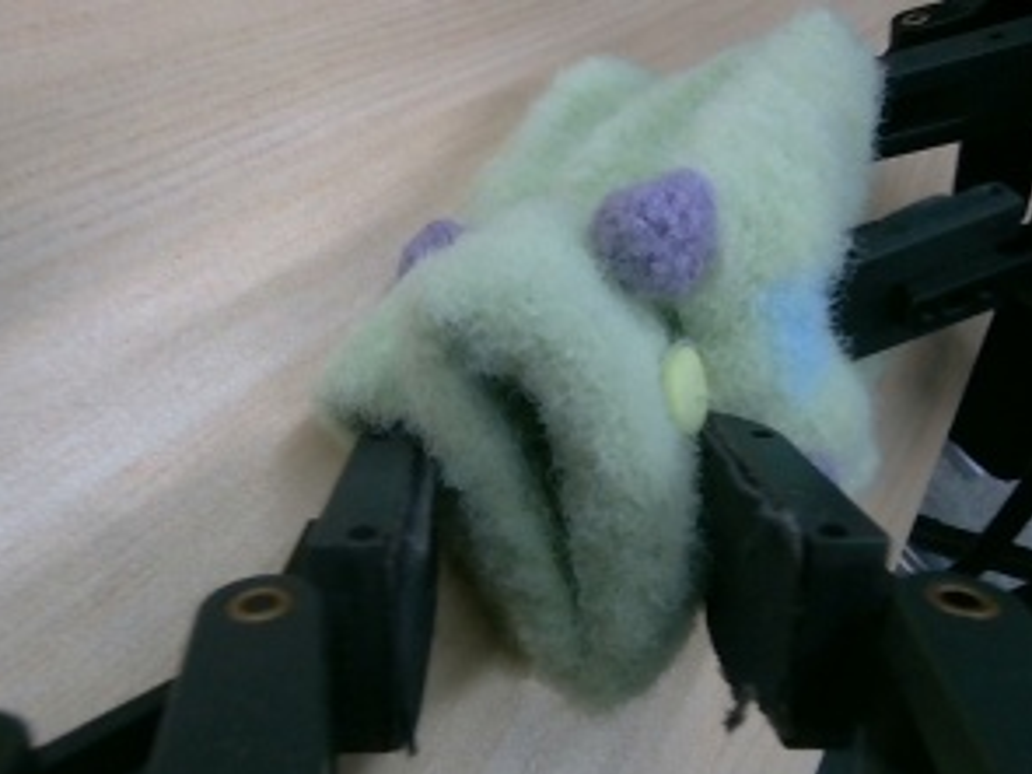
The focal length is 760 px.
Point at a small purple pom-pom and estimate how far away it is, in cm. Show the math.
Pixel: (652, 236)
Edge pixels: (654, 180), (654, 295)
Apparent span = 295 - 180 = 115 px
Actual span ≈ 1.4 cm
Depth = focal length · actual span / apparent span = 760 · 1.4 / 115 = 9.3 cm
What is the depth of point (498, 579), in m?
0.094
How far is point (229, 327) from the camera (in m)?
0.110
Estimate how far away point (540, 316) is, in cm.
8.1
